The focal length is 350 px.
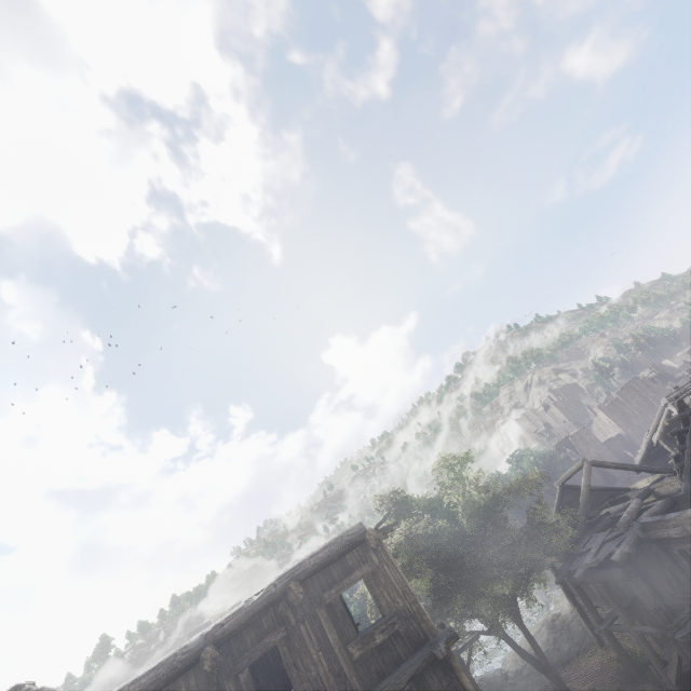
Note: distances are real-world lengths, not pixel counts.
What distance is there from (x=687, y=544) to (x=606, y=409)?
64.3 metres

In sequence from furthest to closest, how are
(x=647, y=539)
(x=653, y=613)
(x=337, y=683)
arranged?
(x=647, y=539), (x=653, y=613), (x=337, y=683)

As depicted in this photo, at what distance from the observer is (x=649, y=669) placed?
55.1ft

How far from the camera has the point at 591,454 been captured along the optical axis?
6366 centimetres

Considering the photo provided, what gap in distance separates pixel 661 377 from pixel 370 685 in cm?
9411

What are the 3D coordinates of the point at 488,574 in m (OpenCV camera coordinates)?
(7.67, 12.31, 18.53)

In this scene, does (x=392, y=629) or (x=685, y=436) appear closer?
(x=392, y=629)

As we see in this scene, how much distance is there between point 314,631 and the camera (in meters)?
8.01

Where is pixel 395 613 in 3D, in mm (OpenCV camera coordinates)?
(1184, 6328, 8148)

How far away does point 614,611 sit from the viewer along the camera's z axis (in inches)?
695

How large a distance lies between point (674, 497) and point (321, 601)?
1861 centimetres

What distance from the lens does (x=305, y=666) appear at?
7664 millimetres

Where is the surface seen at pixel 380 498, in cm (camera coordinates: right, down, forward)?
(241, 1047, 2369)

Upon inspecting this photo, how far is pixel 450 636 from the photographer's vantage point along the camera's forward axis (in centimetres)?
789

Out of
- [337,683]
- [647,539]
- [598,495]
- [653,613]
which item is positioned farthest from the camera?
[598,495]

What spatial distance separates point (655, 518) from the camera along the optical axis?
50.6 feet

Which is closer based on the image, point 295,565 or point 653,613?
point 295,565

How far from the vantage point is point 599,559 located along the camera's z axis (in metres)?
16.3

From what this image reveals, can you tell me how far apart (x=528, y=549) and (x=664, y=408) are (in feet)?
62.8

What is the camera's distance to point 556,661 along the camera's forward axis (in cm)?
2244

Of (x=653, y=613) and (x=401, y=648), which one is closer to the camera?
(x=401, y=648)

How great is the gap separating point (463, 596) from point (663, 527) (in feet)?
31.2

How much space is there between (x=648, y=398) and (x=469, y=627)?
55638mm
